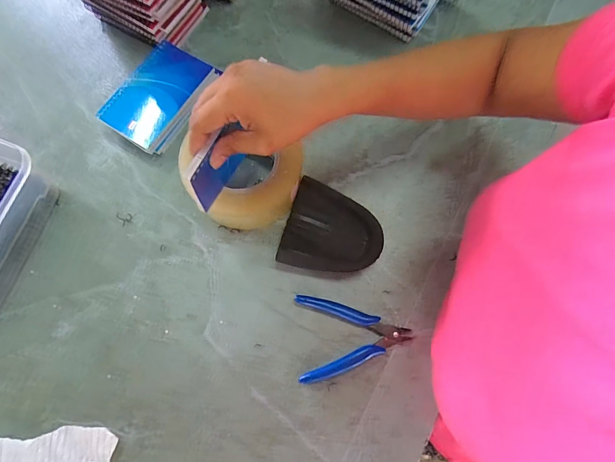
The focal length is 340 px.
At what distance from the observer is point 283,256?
1.183 feet

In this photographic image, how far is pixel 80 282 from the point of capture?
0.375 m

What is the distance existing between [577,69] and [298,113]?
206mm

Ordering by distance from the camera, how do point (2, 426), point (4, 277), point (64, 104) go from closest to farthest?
1. point (2, 426)
2. point (4, 277)
3. point (64, 104)

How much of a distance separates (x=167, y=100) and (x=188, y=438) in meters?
0.371

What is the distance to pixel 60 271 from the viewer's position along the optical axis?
379mm

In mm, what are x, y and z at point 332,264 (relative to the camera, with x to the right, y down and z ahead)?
(26, 35, 361)

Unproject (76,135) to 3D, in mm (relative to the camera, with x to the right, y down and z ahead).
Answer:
(-295, -122, 427)

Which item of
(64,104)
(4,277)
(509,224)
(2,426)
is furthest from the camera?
(64,104)

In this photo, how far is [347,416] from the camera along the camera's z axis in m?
0.346

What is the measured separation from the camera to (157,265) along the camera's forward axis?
38.1 cm

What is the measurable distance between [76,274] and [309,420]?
0.296 m

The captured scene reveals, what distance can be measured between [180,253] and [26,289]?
172 millimetres

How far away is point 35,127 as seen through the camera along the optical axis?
43.3cm

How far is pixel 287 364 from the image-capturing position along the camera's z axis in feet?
1.179

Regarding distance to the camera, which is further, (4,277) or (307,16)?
(307,16)

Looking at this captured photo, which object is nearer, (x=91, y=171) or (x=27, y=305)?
(x=27, y=305)

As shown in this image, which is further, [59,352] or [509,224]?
[59,352]

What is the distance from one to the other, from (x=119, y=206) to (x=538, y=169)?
418mm

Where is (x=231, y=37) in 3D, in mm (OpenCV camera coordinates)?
(-105, -266, 464)

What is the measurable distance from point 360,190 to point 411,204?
2.42 inches

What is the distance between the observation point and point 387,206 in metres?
0.405

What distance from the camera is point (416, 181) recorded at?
1.359 feet
